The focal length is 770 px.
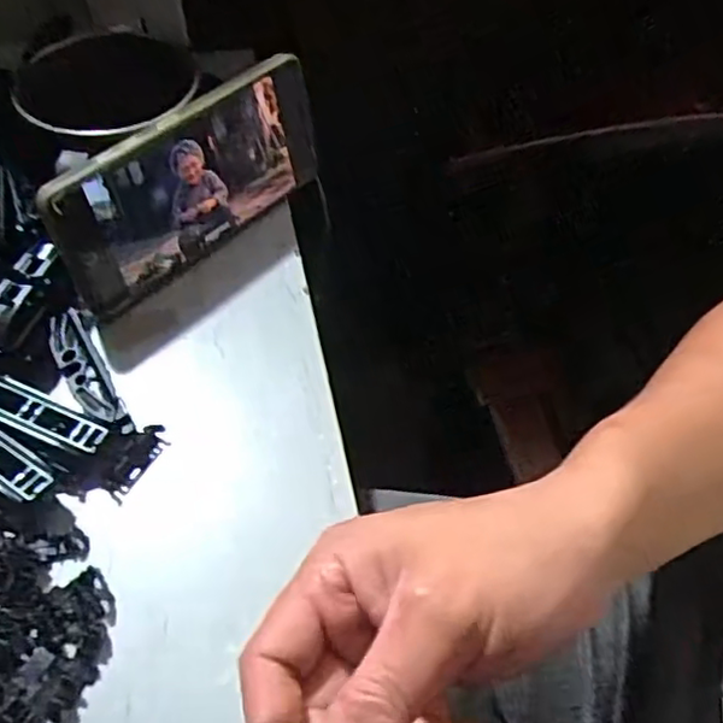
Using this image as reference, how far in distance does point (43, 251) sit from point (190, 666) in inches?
8.28

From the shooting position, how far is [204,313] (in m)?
0.408

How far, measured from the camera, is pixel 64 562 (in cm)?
31.7

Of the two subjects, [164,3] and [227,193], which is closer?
[227,193]

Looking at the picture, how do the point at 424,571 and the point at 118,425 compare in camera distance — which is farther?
the point at 118,425

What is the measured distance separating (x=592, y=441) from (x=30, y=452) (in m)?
0.236

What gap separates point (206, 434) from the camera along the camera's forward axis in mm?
359

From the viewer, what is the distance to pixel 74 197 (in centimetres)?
35.3

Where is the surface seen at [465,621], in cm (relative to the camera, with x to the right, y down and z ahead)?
(3.1, 7.8, 23.2)

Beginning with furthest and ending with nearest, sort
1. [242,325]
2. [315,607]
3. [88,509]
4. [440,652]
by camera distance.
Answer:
[242,325] → [88,509] → [315,607] → [440,652]

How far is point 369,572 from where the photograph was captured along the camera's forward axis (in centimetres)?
25.3

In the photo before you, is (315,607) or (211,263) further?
(211,263)

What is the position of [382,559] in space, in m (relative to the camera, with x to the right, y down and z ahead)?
(0.007, 0.065, 0.253)

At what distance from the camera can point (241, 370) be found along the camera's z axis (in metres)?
0.383

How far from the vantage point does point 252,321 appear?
0.400 metres

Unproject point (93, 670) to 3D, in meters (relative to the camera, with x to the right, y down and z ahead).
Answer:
(-0.102, 0.118, 0.294)

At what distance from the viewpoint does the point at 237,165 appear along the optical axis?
41.8cm

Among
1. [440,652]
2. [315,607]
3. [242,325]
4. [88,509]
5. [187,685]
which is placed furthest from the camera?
[242,325]

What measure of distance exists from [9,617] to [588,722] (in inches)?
10.42

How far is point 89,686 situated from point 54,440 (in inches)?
4.11

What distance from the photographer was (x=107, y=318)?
0.394 meters

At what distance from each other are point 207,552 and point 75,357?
4.51 inches

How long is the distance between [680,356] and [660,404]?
65 millimetres
